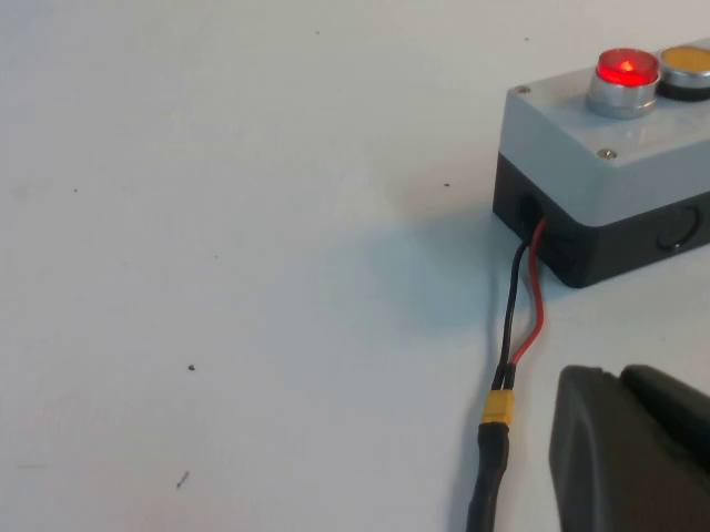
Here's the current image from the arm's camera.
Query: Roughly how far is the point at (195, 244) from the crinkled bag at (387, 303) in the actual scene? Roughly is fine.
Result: I can't see the crinkled bag here.
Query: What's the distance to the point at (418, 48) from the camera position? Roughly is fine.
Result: I'd say 499 mm.
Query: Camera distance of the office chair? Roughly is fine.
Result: This photo doesn't show any office chair.
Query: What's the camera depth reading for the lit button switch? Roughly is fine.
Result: That's 274 mm.
